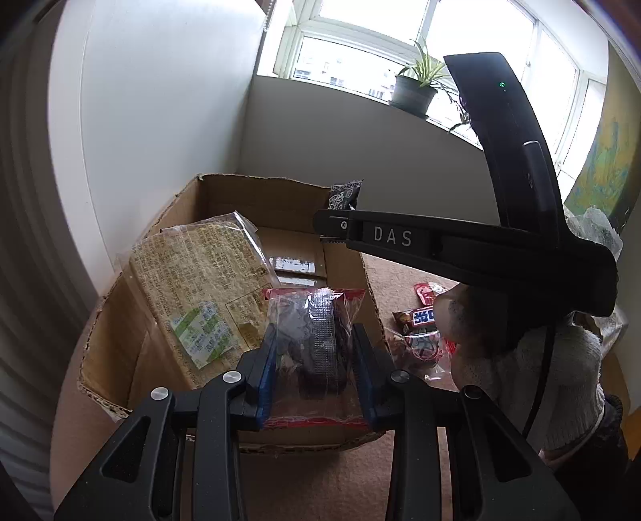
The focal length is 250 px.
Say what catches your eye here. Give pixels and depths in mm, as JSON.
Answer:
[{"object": "sachet", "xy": [345, 194], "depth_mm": 176}, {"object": "wrapped yellow biscuit pack", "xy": [200, 289], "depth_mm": 126}, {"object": "open cardboard box", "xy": [224, 192], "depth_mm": 265}, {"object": "dark cake", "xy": [317, 341], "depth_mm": 98}]

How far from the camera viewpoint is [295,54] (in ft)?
3.238

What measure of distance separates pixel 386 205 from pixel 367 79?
943 millimetres

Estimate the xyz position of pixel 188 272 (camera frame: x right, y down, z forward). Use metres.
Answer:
(-0.072, 0.004, 0.126)

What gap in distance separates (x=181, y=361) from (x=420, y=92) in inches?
33.15

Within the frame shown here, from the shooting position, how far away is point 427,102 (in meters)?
0.600

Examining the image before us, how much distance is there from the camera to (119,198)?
18.4 cm

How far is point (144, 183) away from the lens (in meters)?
0.228

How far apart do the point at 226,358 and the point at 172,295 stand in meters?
0.046

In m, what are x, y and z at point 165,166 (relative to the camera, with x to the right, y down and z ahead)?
(-0.204, -0.135, 0.268)

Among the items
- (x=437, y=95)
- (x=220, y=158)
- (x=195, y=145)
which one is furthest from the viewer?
(x=437, y=95)

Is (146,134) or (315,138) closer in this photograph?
(146,134)

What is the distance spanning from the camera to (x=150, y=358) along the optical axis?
0.463 ft

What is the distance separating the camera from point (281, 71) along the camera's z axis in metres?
1.032

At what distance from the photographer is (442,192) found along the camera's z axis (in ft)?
2.620

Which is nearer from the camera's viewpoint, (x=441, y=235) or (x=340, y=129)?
(x=441, y=235)

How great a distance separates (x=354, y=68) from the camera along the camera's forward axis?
3.562 feet

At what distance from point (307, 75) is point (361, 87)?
0.327 metres
